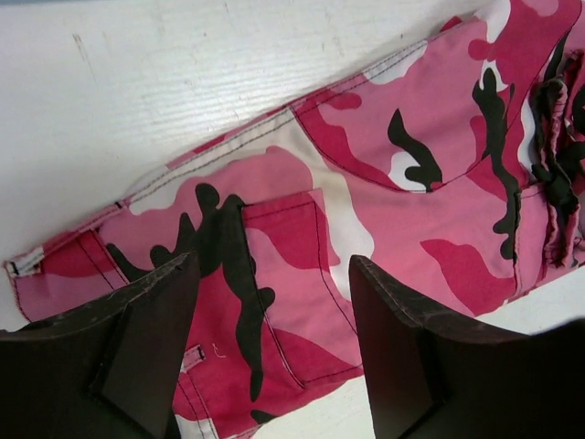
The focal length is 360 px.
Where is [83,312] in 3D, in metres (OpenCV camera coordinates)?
(-0.049, 0.022, 0.086)

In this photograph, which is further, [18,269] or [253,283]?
[253,283]

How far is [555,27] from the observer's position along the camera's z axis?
0.285 meters

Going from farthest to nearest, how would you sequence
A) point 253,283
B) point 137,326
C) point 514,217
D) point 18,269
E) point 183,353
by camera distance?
point 514,217
point 253,283
point 18,269
point 183,353
point 137,326

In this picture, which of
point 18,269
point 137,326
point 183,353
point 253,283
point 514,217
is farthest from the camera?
point 514,217

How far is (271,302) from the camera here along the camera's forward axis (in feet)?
0.768

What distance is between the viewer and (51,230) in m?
0.204

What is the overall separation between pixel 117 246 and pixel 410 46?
233 mm

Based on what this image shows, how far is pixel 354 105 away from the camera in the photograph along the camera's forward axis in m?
0.240

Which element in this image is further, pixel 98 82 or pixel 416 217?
pixel 416 217

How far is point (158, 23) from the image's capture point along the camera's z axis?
205 millimetres

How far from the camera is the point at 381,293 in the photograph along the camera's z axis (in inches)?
3.98

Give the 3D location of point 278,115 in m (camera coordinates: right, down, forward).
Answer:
(-0.005, -0.069, 0.232)

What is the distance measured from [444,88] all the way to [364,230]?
118 mm

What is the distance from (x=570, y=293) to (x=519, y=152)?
0.706 ft

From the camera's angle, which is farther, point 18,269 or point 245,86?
point 245,86

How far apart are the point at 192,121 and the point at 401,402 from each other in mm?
193

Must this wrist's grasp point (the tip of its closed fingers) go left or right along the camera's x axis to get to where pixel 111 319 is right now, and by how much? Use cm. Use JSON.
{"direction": "left", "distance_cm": 3.4}

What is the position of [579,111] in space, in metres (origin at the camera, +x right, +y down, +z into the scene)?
(0.260, -0.099, 0.314)

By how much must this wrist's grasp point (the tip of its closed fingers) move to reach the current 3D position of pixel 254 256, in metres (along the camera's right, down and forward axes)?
(-0.014, 0.004, 0.077)

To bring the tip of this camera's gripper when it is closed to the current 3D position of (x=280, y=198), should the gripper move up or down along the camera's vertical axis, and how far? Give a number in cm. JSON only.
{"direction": "up", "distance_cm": 3.2}

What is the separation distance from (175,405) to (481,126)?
293 mm

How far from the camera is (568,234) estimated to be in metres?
0.319

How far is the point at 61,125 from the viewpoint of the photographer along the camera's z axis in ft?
0.646

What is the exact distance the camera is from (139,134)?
0.212 metres

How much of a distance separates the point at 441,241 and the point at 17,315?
11.28 inches

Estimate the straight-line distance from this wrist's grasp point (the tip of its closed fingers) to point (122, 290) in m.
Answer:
0.062
